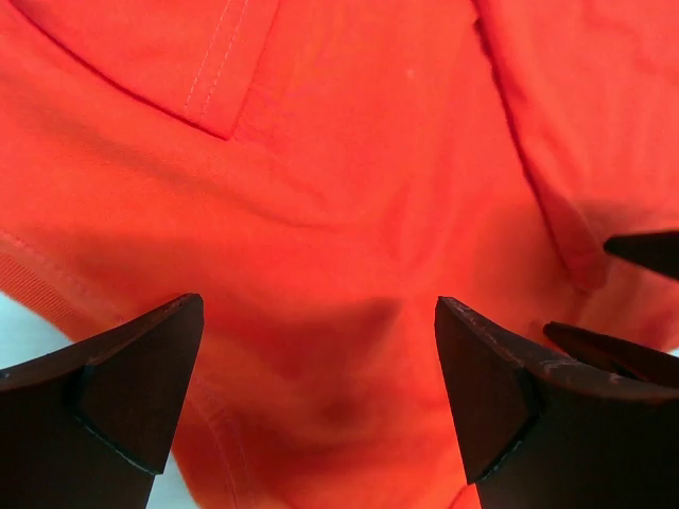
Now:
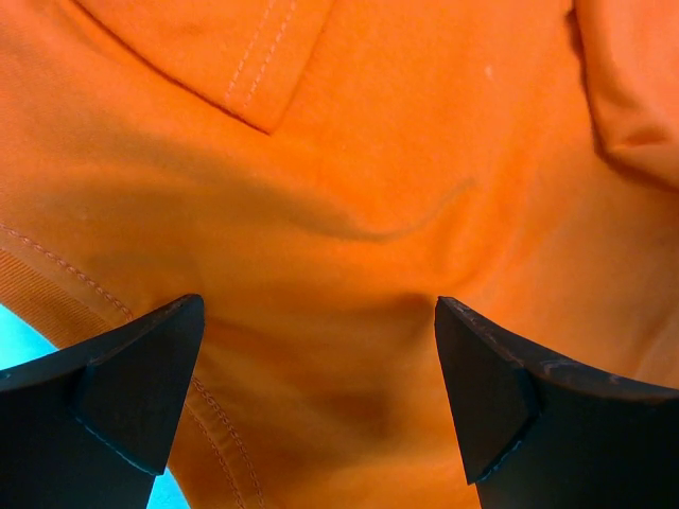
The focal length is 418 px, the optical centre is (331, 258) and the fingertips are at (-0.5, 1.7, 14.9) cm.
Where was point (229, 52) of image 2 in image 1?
[184, 70]
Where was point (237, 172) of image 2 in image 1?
[200, 174]
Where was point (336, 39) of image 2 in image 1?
[277, 55]
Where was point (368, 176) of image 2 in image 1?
[315, 171]
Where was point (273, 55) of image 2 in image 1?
[223, 70]
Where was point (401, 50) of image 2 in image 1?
[333, 61]
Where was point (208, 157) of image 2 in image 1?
[173, 163]
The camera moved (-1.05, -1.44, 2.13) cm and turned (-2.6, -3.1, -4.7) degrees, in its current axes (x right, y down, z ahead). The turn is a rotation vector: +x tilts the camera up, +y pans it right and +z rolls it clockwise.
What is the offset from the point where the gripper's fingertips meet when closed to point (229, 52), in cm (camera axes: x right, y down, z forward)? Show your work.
Match in image 1: (184, 70)
Lens distortion: too large to triangulate
Depth by eye ≈ 13.1 cm
Right of the camera = (x − centre x) × depth / focal length = (229 − 331) × 13.1 / 418 = -3.2 cm
Down from the camera = (y − centre y) × depth / focal length = (52 − 258) × 13.1 / 418 = -6.5 cm
Offset = (right, down, depth) − fingertips = (-3.2, -6.5, 13.1) − (-0.5, 1.7, 14.9) = (-2.7, -8.2, -1.8) cm
If I closed now, would that point be between the fingertips? no
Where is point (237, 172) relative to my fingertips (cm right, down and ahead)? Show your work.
Match in image 1: (200, 174)
Lens distortion: small
With the camera's turn undone = (200, 174) rotated by (2.6, 3.1, 4.7) degrees = (231, 146)
Parallax in y = 146 − 172 = -26 px
Pixels from centre = 146 − 258 = -112 px
Depth = (focal length × move down − pixels from centre × move ahead) / parallax = (418 × (-1.44) − (-112) × 2.13) / (-26) = (-601.92 − (-238.56)) / (-26) = -363.36 / (-26) = 14.0 cm
Right of the camera = (x − centre x) × depth / focal length = (237 − 331) × 14.0 / 418 = -3.1 cm
Down from the camera = (y − centre y) × depth / focal length = (172 − 258) × 14.0 / 418 = -2.9 cm
Offset = (right, down, depth) − fingertips = (-3.1, -2.9, 14.0) − (-0.5, 1.7, 14.9) = (-2.6, -4.6, -0.9) cm
If I closed now, would that point be between the fingertips? no
